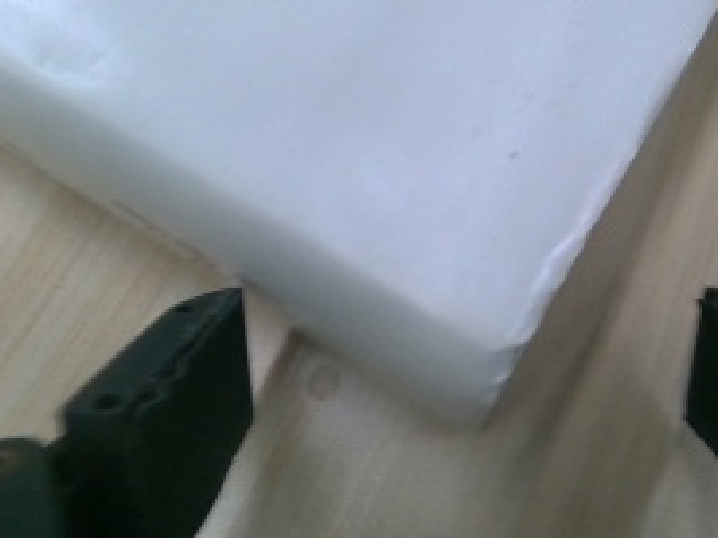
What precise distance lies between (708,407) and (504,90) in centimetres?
5.8

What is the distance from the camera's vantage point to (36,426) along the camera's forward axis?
114 millimetres

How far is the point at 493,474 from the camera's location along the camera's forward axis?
0.102 m

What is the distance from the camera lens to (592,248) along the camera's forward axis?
11.6cm

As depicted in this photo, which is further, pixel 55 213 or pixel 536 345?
pixel 55 213

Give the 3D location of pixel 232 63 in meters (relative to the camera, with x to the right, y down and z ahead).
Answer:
(-0.021, -0.034, 0.100)

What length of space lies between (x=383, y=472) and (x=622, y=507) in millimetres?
43

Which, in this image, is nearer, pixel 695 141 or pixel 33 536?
pixel 33 536

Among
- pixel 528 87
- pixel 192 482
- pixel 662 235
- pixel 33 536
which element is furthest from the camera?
pixel 662 235

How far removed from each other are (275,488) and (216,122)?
64 mm

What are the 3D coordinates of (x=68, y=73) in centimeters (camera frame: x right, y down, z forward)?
(-4.6, -3.1, 9.8)

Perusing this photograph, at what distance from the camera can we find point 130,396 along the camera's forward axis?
65mm

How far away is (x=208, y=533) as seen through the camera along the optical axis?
103 mm

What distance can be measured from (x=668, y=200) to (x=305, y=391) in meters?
0.085

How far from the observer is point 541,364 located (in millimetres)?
108

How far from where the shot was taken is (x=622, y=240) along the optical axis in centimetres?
11.6

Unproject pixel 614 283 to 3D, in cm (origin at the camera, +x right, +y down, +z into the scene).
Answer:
(5.1, 0.3, 11.3)

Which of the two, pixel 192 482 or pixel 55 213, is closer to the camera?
pixel 192 482

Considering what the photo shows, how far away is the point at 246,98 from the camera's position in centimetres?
9.8

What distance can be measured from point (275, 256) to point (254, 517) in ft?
0.155

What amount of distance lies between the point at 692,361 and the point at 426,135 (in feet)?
0.179

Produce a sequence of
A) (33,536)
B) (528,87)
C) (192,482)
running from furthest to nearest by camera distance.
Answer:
(528,87)
(192,482)
(33,536)

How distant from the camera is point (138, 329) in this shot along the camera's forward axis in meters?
0.120
